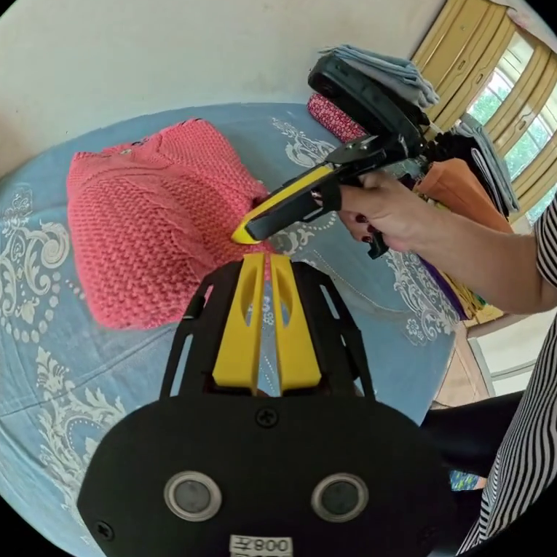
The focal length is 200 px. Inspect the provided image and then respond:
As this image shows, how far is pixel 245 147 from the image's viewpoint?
0.457 m

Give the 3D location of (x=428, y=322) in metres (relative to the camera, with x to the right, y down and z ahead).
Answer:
(0.380, 0.118, 0.433)

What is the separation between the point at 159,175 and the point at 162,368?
25.7 cm

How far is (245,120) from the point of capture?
51.7 centimetres

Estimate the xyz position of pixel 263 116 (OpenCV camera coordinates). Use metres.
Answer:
(-0.044, -0.562, 0.568)

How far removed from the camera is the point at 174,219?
18.0 centimetres

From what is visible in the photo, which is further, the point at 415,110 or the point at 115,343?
the point at 415,110

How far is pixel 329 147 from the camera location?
2.001 ft

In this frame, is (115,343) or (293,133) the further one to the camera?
(293,133)

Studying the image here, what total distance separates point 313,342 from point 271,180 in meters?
0.442

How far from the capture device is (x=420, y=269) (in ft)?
1.647

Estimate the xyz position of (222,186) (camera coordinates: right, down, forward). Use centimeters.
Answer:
(-7.6, -12.5, 25.4)

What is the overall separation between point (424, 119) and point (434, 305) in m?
0.661

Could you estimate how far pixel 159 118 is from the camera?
1.306 ft

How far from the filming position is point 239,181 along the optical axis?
0.852ft

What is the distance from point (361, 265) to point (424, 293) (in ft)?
0.732

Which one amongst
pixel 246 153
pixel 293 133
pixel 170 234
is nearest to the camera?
pixel 170 234

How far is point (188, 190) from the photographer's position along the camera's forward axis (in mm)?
224

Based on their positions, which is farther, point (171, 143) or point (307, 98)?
point (307, 98)

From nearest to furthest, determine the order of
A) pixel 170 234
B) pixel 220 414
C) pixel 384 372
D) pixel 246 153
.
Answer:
pixel 220 414
pixel 170 234
pixel 384 372
pixel 246 153

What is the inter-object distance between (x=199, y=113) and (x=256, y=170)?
1.003ft

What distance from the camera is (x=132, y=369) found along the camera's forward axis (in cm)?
21.5

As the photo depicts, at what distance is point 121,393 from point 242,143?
585 millimetres
